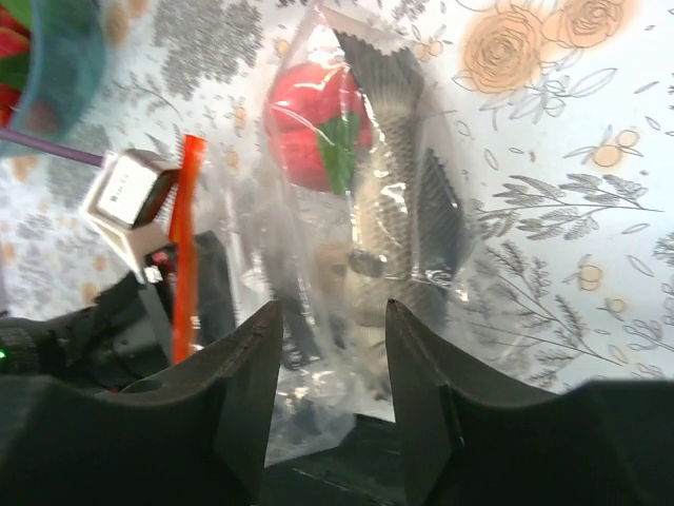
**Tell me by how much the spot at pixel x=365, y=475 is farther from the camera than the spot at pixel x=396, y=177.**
87 mm

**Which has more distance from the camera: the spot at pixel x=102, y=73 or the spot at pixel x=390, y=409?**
The spot at pixel x=102, y=73

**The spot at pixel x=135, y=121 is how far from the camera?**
397 mm

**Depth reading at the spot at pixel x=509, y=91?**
221 mm

